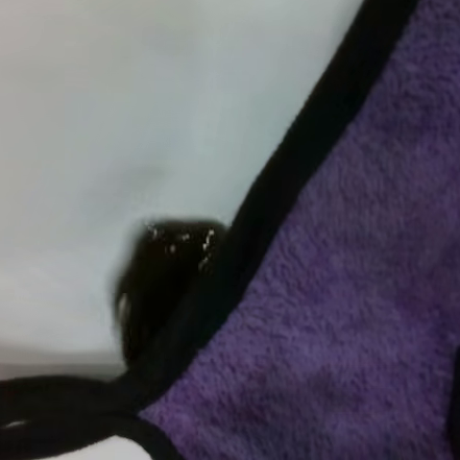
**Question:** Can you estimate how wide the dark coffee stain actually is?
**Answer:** Side to side, the width of the dark coffee stain is about 1.4 centimeters.

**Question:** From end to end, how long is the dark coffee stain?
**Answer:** Tip to tip, the dark coffee stain measures about 3.2 centimeters.

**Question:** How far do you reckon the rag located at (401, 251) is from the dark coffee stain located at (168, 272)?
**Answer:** A string stretched from the rag to the dark coffee stain would measure 5.0 centimeters.

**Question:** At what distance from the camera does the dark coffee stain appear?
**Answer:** Measured from the camera, the dark coffee stain is 13.5 centimeters away.

